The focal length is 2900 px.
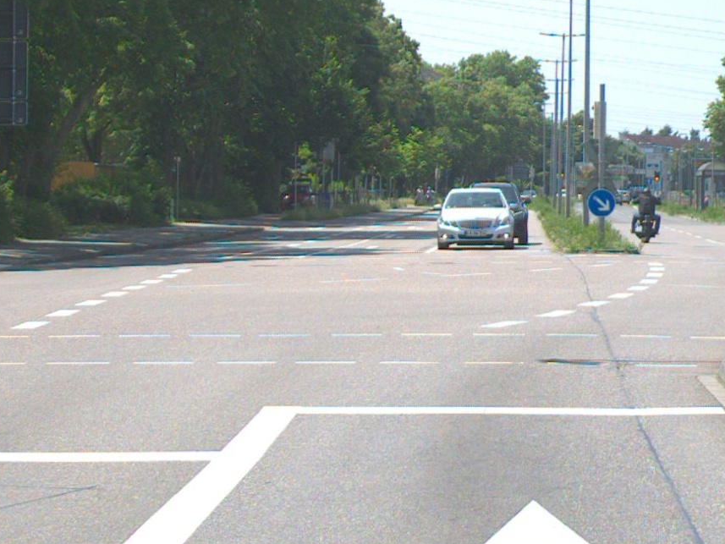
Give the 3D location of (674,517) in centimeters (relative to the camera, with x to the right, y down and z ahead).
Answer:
(142, 111, 1315)

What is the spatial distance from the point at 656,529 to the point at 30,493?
332 cm

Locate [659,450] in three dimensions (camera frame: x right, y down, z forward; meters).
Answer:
(1.69, 1.01, 16.44)

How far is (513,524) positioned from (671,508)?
1067 millimetres

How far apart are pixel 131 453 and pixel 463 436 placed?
214cm

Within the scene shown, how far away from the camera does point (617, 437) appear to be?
1720 cm

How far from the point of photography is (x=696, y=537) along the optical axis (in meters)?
12.3

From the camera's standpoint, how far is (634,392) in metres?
20.8

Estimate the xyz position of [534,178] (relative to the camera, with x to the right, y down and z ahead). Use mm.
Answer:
(4082, -2196, 68760)

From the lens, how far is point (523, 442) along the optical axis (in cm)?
1698

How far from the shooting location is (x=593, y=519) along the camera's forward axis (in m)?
13.1

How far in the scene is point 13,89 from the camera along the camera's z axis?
209 ft

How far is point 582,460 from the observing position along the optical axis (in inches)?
624

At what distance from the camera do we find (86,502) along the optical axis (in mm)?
13826

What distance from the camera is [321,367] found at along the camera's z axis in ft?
76.2

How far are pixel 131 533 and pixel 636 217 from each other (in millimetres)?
53206
